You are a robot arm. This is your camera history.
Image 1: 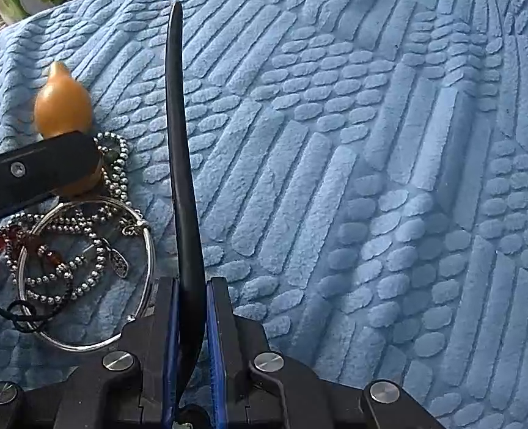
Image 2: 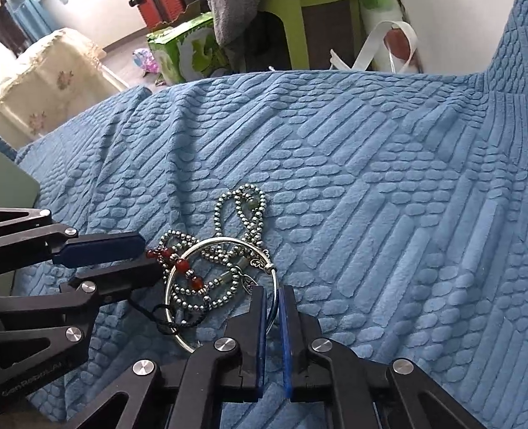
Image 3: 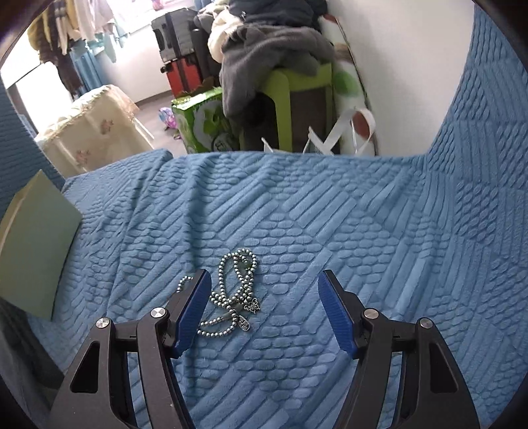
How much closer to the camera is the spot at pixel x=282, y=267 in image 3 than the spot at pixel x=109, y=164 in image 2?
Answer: 38 mm
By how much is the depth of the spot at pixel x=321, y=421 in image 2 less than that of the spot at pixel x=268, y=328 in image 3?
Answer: 38 mm
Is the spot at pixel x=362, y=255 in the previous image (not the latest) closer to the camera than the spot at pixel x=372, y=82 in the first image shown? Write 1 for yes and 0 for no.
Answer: 1
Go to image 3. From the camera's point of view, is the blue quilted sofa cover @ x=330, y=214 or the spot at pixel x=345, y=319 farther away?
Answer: the blue quilted sofa cover @ x=330, y=214
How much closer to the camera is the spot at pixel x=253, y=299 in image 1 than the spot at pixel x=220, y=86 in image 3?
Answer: 522 mm
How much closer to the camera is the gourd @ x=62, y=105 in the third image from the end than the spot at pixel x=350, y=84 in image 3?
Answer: 306 mm
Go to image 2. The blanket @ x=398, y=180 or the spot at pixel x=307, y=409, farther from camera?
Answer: the blanket @ x=398, y=180
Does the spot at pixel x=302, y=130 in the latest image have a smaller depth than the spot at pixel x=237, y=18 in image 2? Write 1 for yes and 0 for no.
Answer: 0
